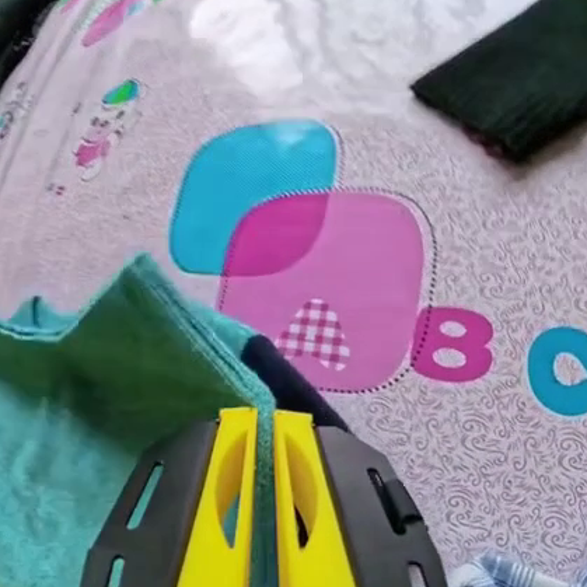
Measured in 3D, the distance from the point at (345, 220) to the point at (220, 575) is 18 centimetres.
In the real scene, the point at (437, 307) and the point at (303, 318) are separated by 7 centimetres, point to point.
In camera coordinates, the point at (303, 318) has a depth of 20 centimetres.
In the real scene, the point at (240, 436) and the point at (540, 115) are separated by 20 centimetres, point to point.
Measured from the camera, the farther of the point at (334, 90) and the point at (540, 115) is the point at (334, 90).
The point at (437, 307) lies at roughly 18 centimetres from the camera.
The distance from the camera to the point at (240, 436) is 10 centimetres.
